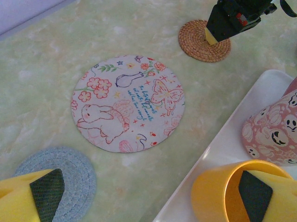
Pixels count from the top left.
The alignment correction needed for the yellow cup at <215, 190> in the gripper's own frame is 6 cm right and 8 cm down.
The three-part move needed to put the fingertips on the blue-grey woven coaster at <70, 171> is 11 cm left, 12 cm down and 10 cm forward.
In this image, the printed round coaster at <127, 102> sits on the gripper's left.
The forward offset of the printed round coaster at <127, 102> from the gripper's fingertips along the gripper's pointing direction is 19 cm.
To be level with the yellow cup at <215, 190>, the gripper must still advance 5 cm.
